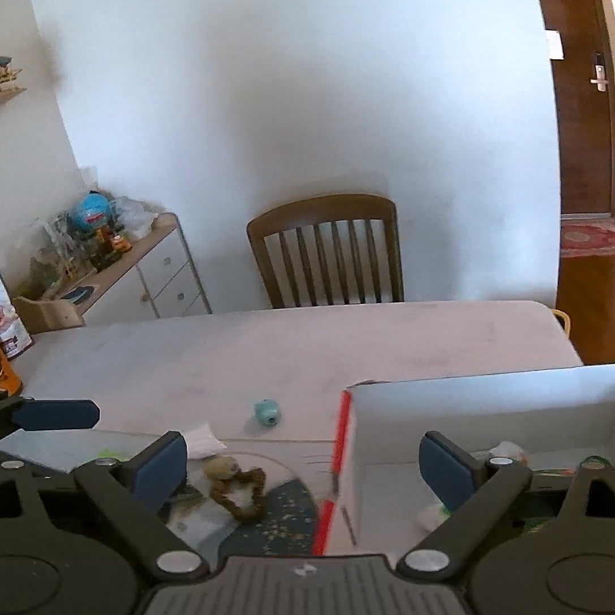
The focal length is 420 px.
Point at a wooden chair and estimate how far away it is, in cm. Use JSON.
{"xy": [327, 254], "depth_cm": 130.7}
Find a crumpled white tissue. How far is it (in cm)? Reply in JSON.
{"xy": [203, 440], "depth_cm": 48.9}
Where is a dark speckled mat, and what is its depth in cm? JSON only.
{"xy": [274, 524], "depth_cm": 39.3}
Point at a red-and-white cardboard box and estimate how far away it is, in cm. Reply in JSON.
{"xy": [494, 395], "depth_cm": 35.3}
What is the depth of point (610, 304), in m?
1.684
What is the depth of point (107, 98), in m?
1.174
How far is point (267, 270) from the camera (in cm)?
130.1
